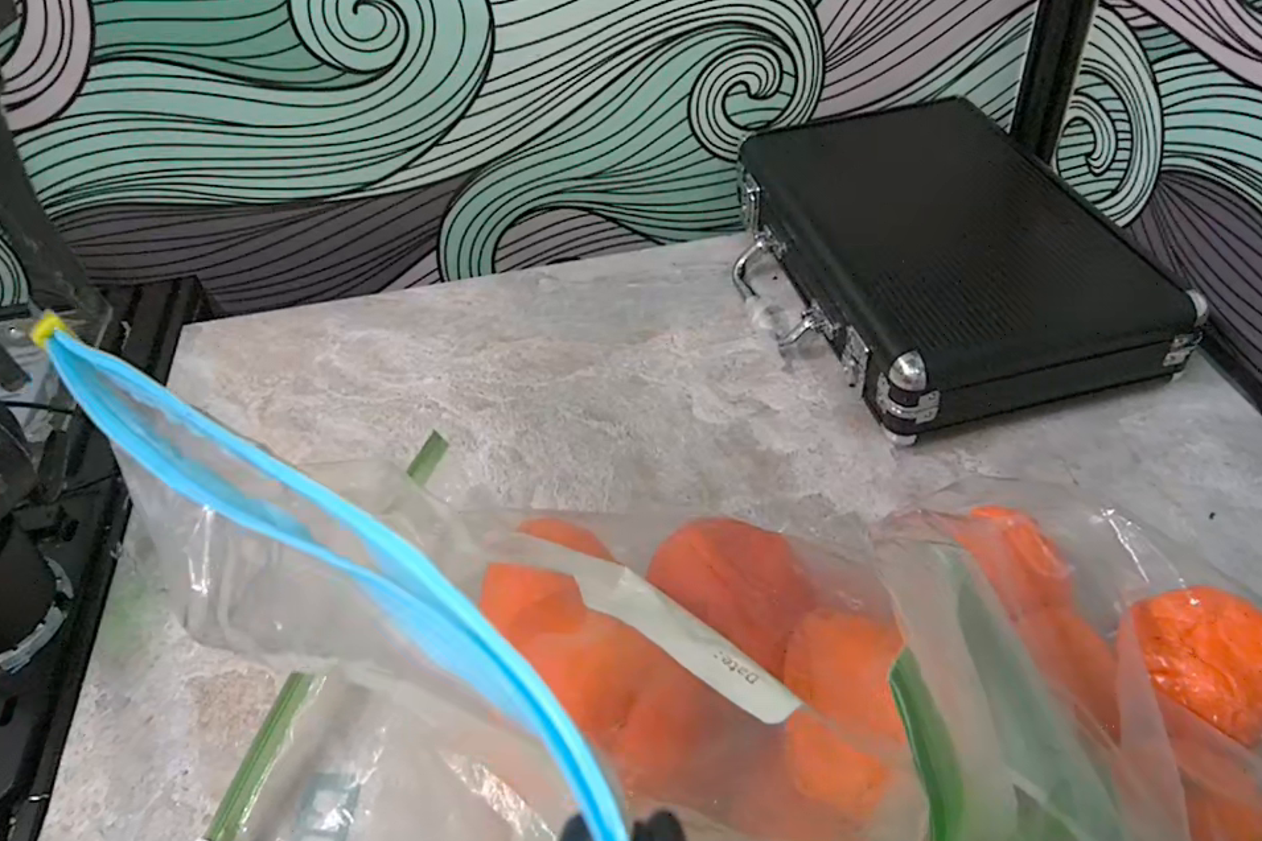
Q1. What's the camera's distance to the orange seen at (1212, 650)? Report lengths in cm.
A1. Approximately 37.8 cm.

Q2. Would the black case seen at (974, 287) make it through a 22 cm-wide passage?
A2. Nope.

Q3. the depth at the black case seen at (974, 287)? Report lengths in cm.
A3. Approximately 57.8 cm.

